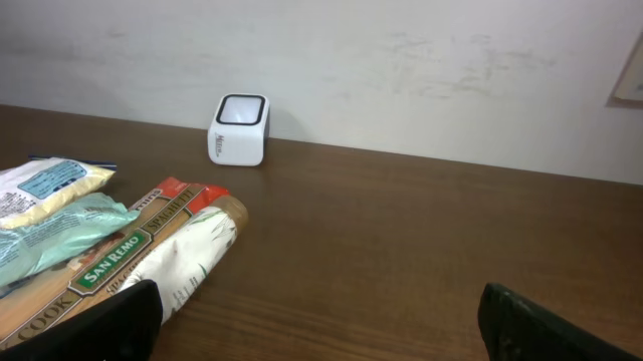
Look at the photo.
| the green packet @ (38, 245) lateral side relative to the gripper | left |
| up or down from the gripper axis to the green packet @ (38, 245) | down |
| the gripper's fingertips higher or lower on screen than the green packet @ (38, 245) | lower |
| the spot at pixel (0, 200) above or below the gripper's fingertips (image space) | above |
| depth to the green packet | 0.275 m |
